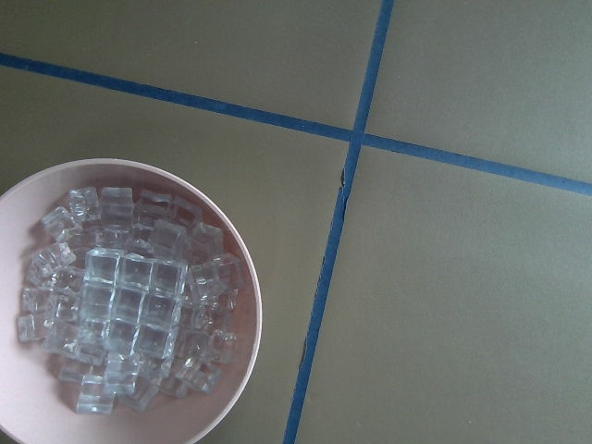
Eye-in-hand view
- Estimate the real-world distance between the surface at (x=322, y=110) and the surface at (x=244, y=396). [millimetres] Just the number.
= 259
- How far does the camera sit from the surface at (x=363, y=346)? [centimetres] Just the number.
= 37.5
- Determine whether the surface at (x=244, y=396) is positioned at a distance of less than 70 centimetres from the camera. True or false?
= True.
